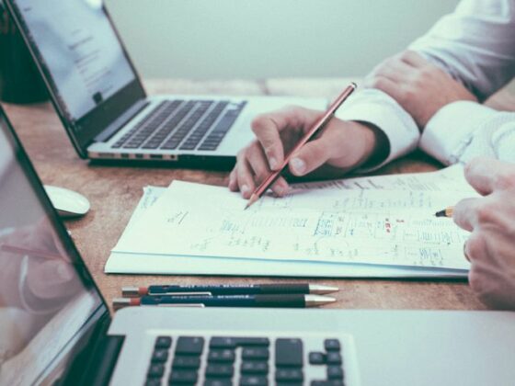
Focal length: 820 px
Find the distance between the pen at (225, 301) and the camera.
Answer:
~53.0 centimeters
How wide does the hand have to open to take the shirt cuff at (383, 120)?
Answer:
~7.4 centimeters
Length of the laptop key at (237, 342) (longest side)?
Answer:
~3.4 centimeters
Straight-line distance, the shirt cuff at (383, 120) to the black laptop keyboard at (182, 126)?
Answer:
~20.1 centimeters
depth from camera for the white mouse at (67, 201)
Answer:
~65.4 centimeters
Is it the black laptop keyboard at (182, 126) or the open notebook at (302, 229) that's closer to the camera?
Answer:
the open notebook
